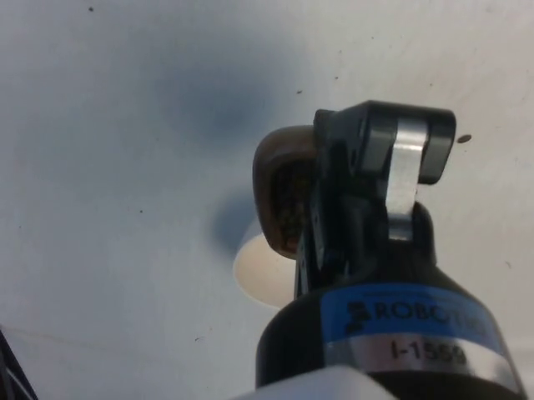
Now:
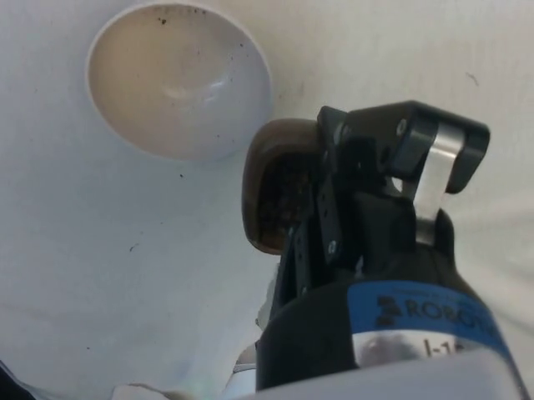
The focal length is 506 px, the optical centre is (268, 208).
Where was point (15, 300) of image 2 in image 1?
[78, 365]
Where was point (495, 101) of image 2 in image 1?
[520, 279]
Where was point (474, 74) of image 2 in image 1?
[510, 262]
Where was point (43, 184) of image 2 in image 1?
[144, 291]
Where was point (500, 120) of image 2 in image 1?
[520, 291]
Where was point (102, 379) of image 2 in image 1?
out of view
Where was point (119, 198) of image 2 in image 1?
[203, 306]
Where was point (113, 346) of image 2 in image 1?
out of view
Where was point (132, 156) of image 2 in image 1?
[226, 280]
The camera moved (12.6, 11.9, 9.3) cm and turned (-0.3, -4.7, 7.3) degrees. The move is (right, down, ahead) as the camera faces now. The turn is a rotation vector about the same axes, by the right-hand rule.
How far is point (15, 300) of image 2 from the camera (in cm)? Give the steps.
In image 1: (78, 365)
Lens distortion: small
Without the rotation = (78, 365) rotated by (0.3, 4.7, -7.3) degrees = (145, 378)
Shift in x = 145 - 15 = 130 px
Pixels from centre = 145 - 268 = -123 px
Depth = (focal length * move right - pixels from centre * move ahead) / shift = (506 * 12.6 - (-123) * 9.3) / 130 = (6375.6 - (-1143.9)) / 130 = 7519.5 / 130 = 57.8 cm
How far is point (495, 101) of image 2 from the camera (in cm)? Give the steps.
In image 1: (520, 279)
Lens distortion: small
Without the rotation = (520, 279) rotated by (0.3, 4.7, -7.3) degrees = (581, 243)
Shift in y = 243 - 101 = 142 px
Pixels from centre = 243 - 208 = 35 px
Depth = (focal length * move down - pixels from centre * move ahead) / shift = (506 * 11.9 - 35 * 9.3) / 142 = (6021.4 - 325.5) / 142 = 5695.9 / 142 = 40.1 cm
